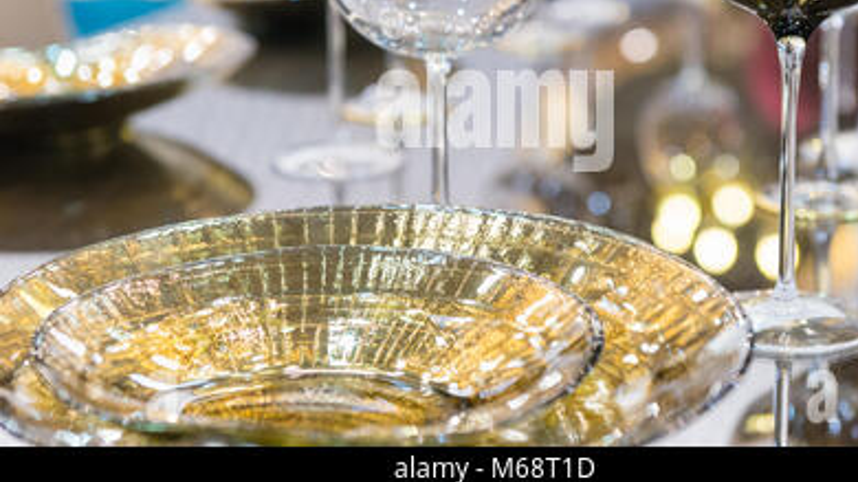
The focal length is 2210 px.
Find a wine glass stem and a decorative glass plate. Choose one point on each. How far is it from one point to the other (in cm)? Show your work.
Wine glass stem: at (788, 155), depth ≈ 93.7 cm
Decorative glass plate: at (320, 348), depth ≈ 85.6 cm
Gap across the image ≈ 20.6 cm
Depth gap = 93.7 − 85.6 = 8.1 cm
Total distance = √(gap across the image² + depth gap²) = √(20.6² + 8.1²) = 22.1 cm
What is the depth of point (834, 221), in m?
1.080
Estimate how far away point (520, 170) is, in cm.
116.8
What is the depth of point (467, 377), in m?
0.836
